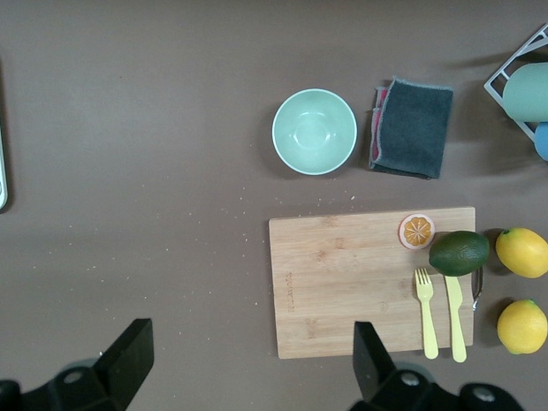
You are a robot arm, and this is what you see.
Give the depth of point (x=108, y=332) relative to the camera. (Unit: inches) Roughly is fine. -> 23 inches
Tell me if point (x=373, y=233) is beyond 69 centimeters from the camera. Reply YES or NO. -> NO
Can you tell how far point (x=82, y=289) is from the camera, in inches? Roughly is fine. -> 23 inches
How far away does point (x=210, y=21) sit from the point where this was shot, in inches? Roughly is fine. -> 20 inches
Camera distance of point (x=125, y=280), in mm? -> 573 millimeters
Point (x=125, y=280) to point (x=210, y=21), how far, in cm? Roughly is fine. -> 44 centimeters
